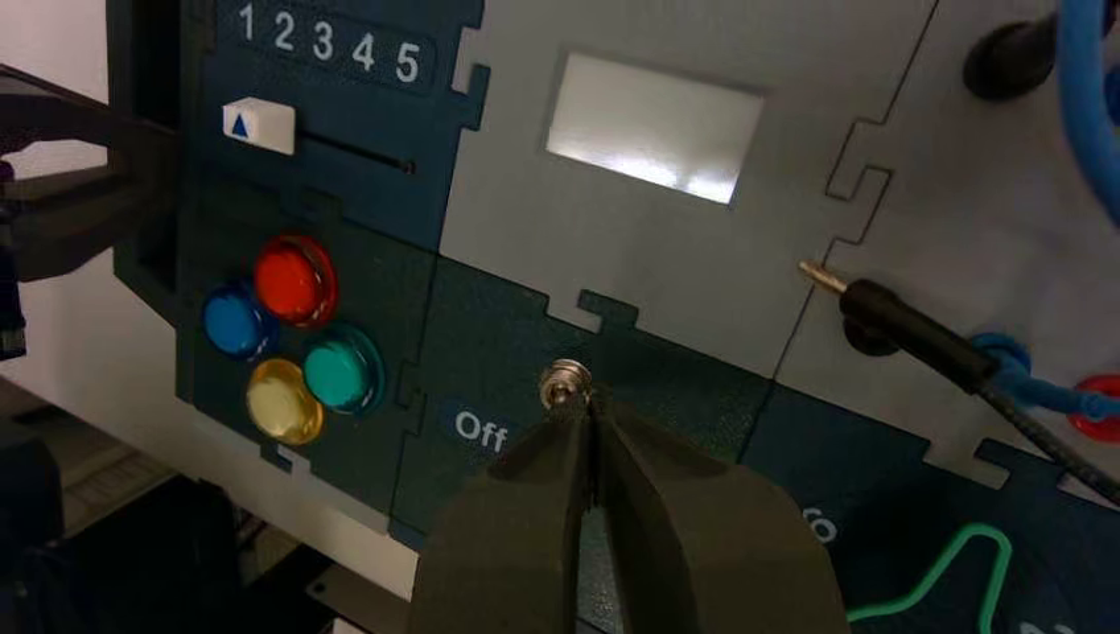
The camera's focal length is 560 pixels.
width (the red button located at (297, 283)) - 3 cm
